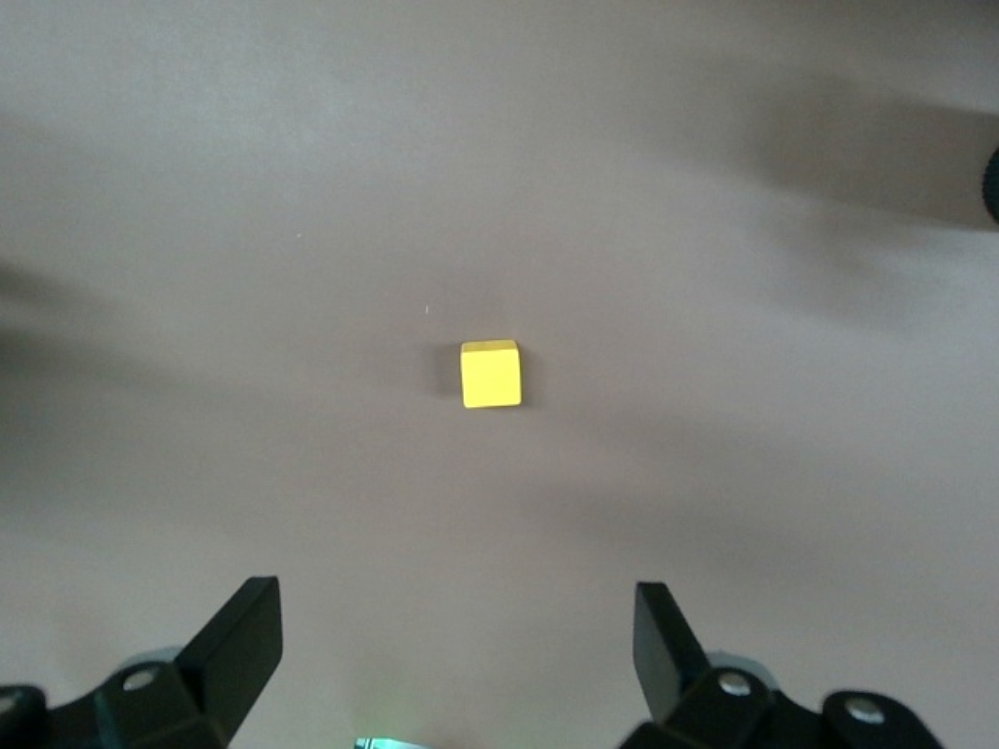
**Question:** Tool tip moves 200 millimetres along its heading. Still short of the yellow block afterwards?
**Answer:** Yes.

**Question:** Which way should you move, and how far in each direction, so you point directly at the yellow block? [mm] A rough figure will do. Don't use digits.
**Answer:** Right by four millimetres, up by thirty-one millimetres.

